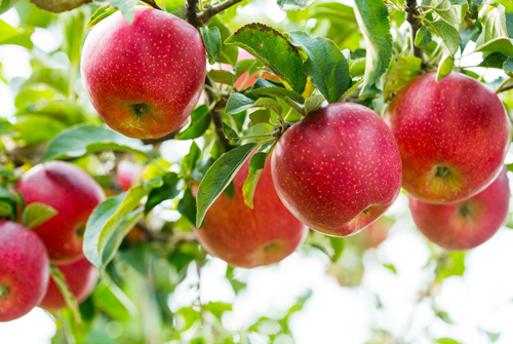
At what distance from the camera does the shaded apple at <338, 168> appear (cm)? A rough figure will do. Write numbers in words.

Fifty-one centimetres

i need the depth for the green leaf at <91, 143>
Use cm. A rough figure will do. Write numbers in words.

Sixty-six centimetres

the depth at the apple at <144, 72> (cm)? A rough figure will do. Write numbers in words.

Fifty centimetres

depth of the surface at <43, 220>
Use cm. A rough figure will do. Write numbers in words.

Sixty-seven centimetres

From the camera, how far is the surface at <115, 104> (cm)? A rough figure will do. Write numbers in words.

Fifty-one centimetres

Is the gap between the camera and the surface at <482, 167> smaller than 42 centimetres? Return a boolean.

False

Estimate the distance from the camera to the surface at <403, 77>. Use cm. A rough figure will do. Write numbers in words.

Fifty-eight centimetres

Find the distance between the shaded apple at <338, 168> and the green leaf at <91, 143>. Use cm. A rough figure will do. Write numbers in words.

Twenty-three centimetres

